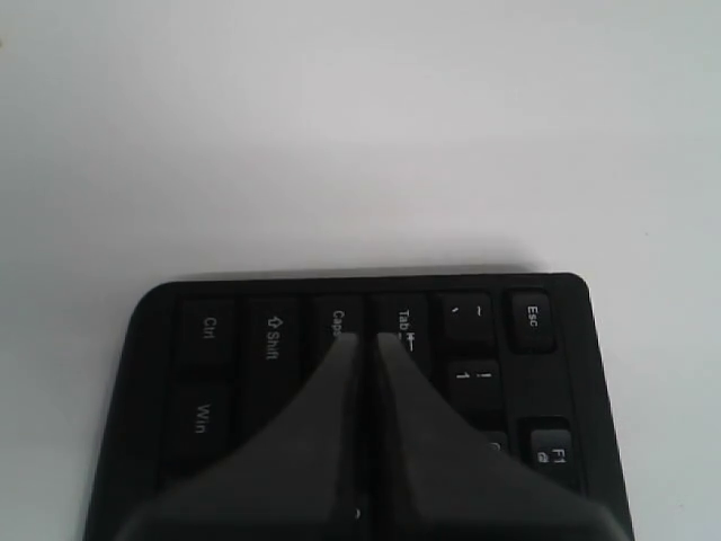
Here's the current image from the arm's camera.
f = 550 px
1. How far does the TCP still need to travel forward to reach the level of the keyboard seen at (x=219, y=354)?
3.6 cm
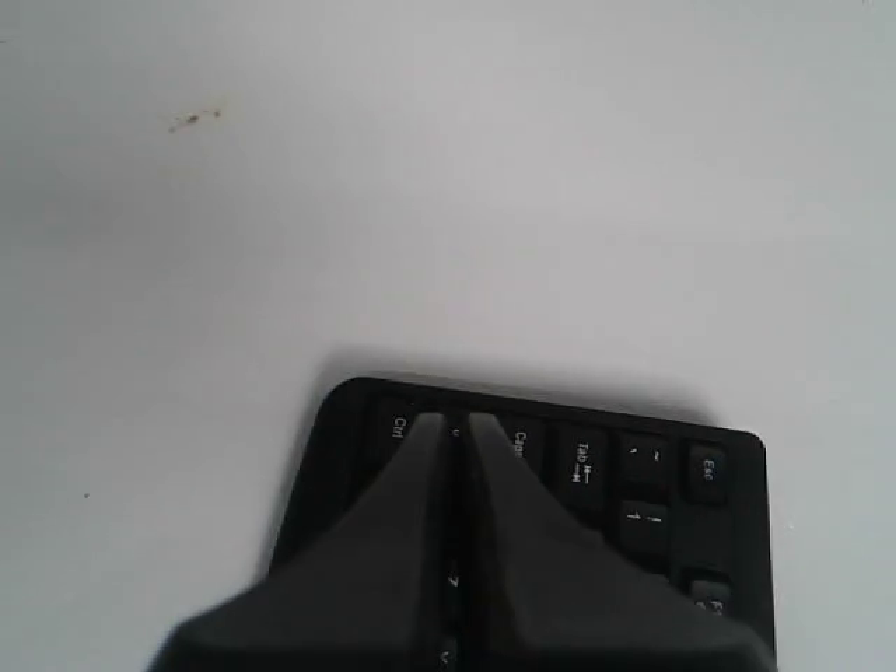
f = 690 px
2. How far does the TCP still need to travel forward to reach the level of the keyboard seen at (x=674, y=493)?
7.3 cm
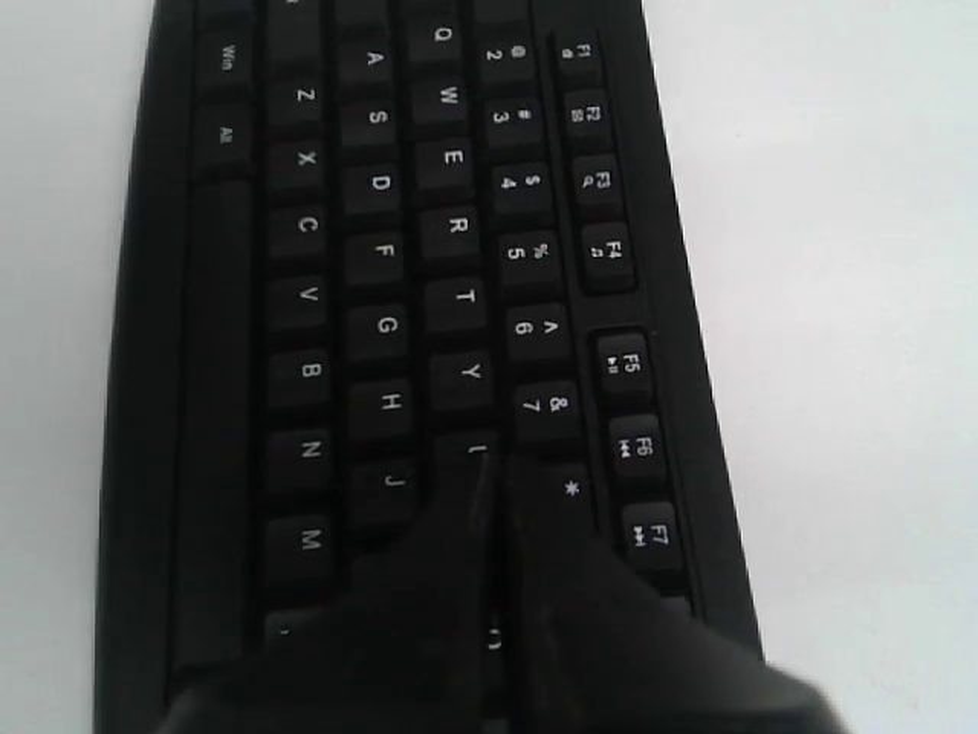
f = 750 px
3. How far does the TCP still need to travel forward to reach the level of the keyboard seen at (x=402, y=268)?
7.6 cm
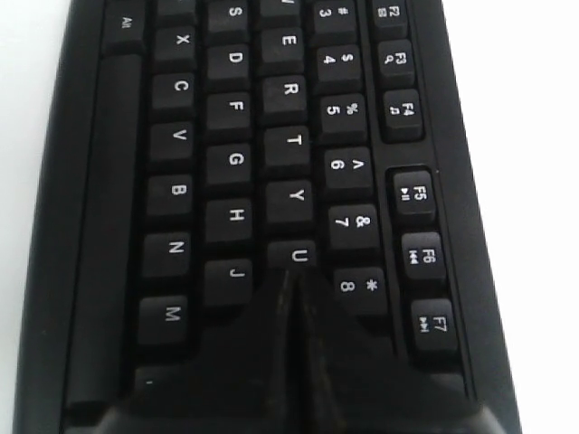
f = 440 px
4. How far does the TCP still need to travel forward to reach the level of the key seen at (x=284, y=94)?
5.0 cm
